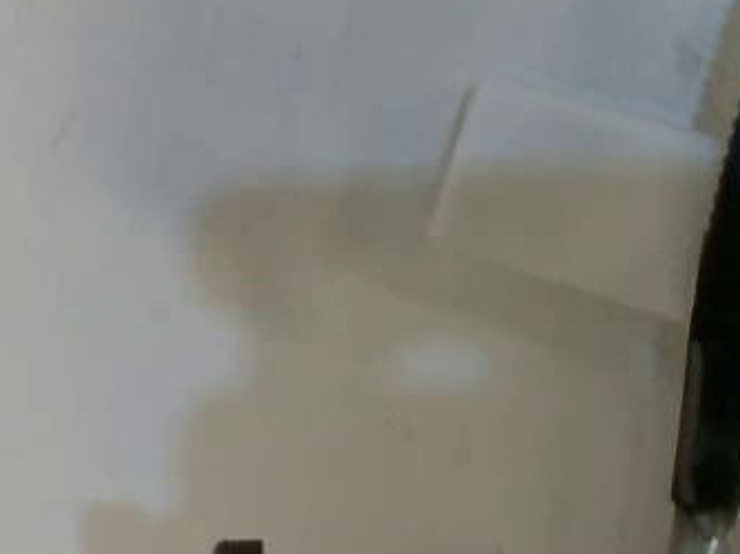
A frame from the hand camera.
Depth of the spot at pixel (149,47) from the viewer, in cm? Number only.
26.9

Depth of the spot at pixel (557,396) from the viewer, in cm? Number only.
25.3

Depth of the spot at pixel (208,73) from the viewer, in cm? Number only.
26.6

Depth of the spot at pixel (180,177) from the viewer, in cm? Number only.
26.8

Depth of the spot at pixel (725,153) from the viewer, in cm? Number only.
24.2

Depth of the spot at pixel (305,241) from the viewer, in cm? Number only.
26.3

